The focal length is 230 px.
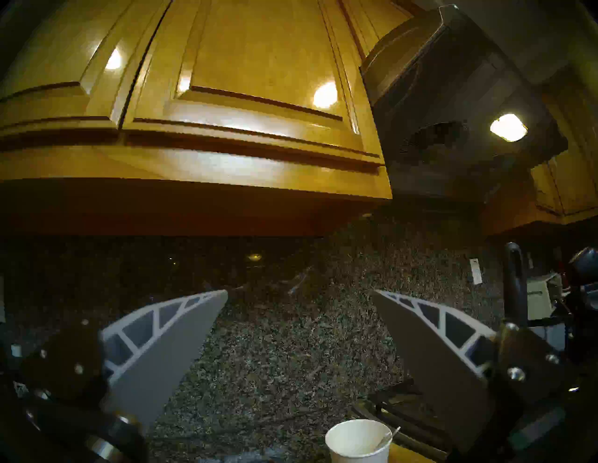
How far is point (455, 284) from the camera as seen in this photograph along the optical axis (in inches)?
32.75

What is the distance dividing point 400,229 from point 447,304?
0.342 meters

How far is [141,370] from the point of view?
0.198ft

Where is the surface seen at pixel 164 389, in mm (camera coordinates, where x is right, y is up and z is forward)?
(-47, -55, 69)

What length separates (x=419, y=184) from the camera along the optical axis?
2.592 ft

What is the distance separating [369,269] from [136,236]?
24.83 inches

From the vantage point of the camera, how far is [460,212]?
0.966m

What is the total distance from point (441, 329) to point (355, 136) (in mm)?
378

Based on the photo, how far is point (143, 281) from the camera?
0.459 metres

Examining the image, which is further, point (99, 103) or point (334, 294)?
point (334, 294)

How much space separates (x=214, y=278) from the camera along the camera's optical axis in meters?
0.519

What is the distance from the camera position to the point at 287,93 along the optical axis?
1.158 feet

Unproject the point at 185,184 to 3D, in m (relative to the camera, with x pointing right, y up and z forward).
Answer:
(-0.147, 0.063, 0.286)

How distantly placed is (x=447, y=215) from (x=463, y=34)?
770 millimetres

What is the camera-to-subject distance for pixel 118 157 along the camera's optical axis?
9.91 inches

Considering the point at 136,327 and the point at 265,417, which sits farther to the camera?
the point at 265,417

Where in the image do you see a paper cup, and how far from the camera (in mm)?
(355, 441), 279 mm

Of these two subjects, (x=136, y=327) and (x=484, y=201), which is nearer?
(x=136, y=327)
